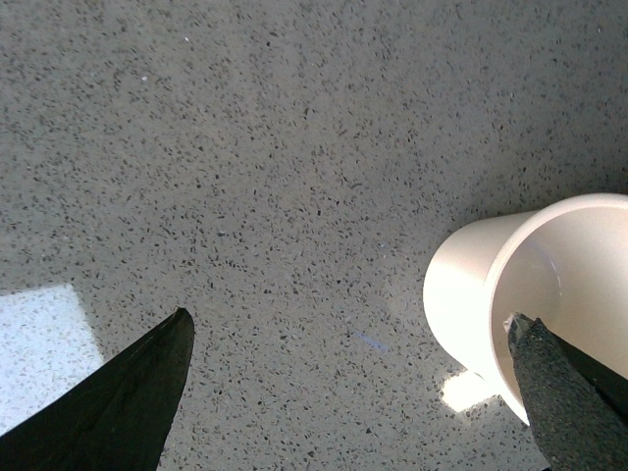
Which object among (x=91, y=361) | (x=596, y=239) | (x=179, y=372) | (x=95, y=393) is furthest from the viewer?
(x=91, y=361)

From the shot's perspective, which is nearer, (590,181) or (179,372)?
(179,372)

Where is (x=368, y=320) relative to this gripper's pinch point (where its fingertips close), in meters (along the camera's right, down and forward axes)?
(0.022, 0.023, 0.120)

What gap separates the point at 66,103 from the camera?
21.6 cm

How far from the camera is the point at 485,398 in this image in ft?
0.74

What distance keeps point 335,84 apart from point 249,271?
0.12 metres

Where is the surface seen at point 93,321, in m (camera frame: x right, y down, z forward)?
(-0.121, 0.044, 0.214)

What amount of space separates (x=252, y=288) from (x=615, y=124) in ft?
0.77

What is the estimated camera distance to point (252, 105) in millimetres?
220

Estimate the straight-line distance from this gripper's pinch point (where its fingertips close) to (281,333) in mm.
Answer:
124

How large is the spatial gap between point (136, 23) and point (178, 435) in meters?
0.23

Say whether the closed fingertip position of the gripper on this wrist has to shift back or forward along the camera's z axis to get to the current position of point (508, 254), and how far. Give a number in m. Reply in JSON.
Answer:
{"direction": "forward", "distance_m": 0.033}

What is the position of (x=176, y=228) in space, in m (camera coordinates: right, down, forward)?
(-0.076, -0.007, 0.217)

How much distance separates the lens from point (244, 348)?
0.22m

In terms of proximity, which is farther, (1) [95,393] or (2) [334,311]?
(2) [334,311]

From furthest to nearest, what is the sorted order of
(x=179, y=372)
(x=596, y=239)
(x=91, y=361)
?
(x=91, y=361), (x=596, y=239), (x=179, y=372)

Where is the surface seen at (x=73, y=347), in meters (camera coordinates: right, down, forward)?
(-0.132, 0.058, 0.213)

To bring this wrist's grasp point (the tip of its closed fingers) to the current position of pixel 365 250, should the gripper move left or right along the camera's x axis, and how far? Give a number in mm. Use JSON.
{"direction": "right", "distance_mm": 21}

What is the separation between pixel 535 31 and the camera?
230 millimetres

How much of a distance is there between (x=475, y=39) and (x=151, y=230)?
0.22m

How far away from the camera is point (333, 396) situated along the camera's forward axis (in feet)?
0.72

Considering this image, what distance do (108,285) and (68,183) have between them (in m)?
0.06

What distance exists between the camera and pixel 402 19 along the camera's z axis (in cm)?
22.5

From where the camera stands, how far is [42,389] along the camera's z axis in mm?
211

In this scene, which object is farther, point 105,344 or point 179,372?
point 105,344

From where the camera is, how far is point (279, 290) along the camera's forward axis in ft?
0.72

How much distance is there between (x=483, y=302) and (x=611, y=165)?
0.16 metres
